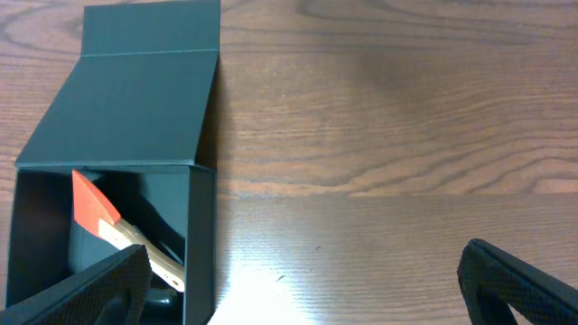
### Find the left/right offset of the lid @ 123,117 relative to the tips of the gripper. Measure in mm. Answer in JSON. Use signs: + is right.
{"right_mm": -199}

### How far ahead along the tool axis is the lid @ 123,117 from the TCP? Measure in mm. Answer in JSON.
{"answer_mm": 269}

